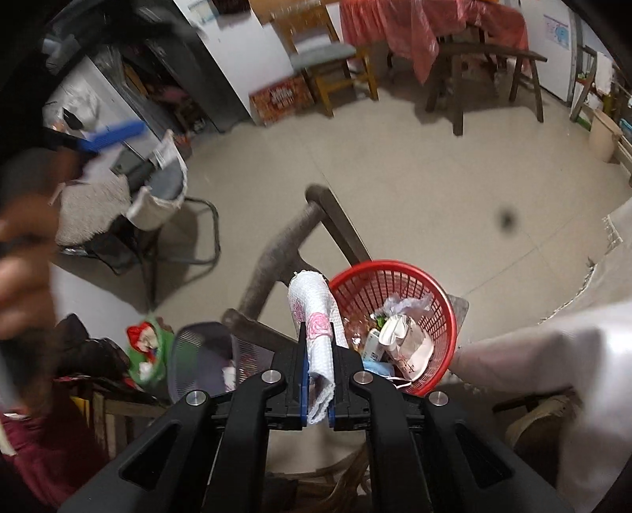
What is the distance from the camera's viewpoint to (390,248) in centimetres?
85.2

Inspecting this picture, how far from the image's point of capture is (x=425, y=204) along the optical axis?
2.881 ft

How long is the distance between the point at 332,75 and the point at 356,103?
33.9 centimetres

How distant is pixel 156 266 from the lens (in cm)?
126.9

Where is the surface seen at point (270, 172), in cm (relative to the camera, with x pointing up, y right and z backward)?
(54.8, -27.1, -129.4)

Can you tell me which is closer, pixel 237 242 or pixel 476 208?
pixel 476 208

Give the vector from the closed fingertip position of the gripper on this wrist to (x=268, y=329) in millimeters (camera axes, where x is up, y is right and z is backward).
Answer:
(-50, -70, -202)

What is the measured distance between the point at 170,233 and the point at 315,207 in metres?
1.42

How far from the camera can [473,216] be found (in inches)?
30.91

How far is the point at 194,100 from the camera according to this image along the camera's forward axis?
1.49 metres

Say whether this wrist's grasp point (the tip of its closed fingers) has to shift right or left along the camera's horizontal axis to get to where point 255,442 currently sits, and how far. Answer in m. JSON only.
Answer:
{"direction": "left", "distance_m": 0.018}

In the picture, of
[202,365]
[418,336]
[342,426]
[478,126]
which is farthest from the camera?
[478,126]

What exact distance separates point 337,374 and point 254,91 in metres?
2.00

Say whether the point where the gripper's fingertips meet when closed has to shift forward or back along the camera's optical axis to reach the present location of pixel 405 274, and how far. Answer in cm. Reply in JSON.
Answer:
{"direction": "forward", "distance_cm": 21.7}

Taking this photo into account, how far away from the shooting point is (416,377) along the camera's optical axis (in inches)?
12.06

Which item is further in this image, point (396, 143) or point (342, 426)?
point (396, 143)

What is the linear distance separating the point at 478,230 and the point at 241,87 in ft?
5.88

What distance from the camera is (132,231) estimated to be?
75.1 cm

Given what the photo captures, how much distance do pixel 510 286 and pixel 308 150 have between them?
120.3 cm

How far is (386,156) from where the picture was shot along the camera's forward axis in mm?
1064

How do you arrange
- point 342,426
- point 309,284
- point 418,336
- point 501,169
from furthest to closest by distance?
point 501,169, point 418,336, point 309,284, point 342,426

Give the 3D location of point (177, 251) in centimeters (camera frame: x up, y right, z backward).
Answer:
(10.1, -82.5, -125.9)

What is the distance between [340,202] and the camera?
3.349ft

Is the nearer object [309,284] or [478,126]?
[309,284]

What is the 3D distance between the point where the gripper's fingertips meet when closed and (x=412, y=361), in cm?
26.0

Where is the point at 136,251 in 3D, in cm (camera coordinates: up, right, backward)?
(6.8, -72.4, -77.4)

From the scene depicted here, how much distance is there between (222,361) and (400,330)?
0.66 meters
